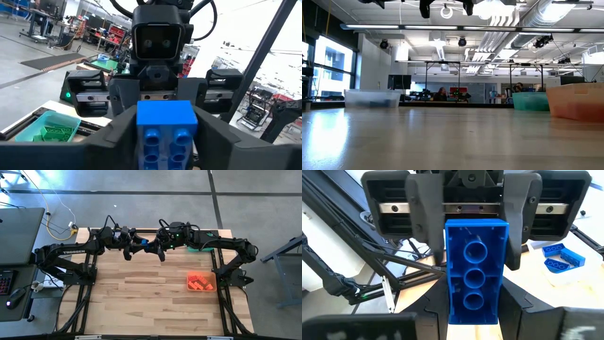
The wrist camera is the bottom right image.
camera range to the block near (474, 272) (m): 0.092
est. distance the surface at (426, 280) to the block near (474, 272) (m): 0.600
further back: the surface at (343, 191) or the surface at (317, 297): surface at (317, 297)
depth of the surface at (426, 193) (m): 0.120
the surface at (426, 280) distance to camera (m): 0.667
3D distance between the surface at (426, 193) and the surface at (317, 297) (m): 3.972
